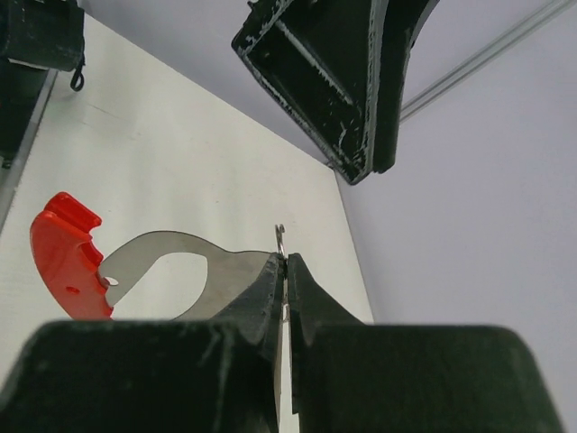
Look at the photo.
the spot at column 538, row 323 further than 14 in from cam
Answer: yes
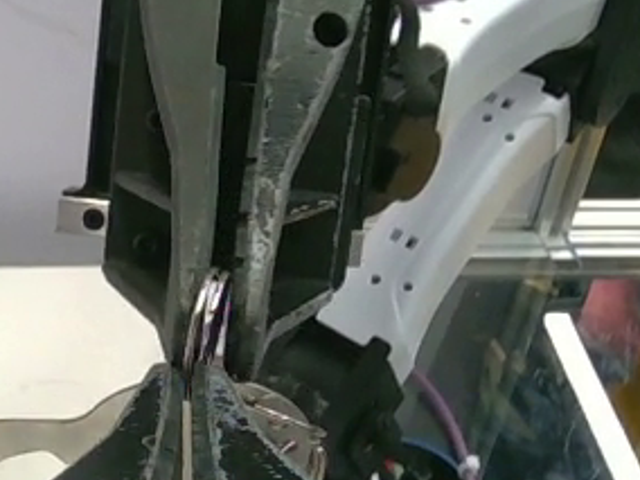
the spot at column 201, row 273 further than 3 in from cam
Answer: yes
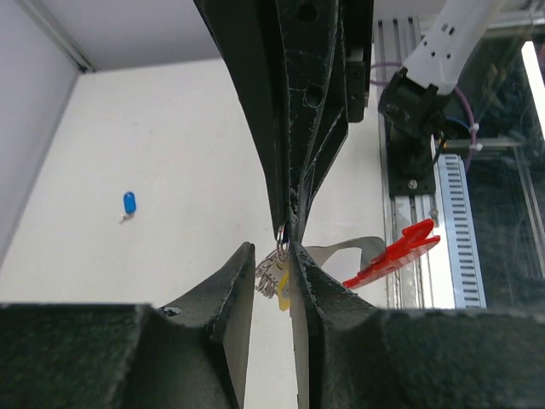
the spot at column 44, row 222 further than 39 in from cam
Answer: no
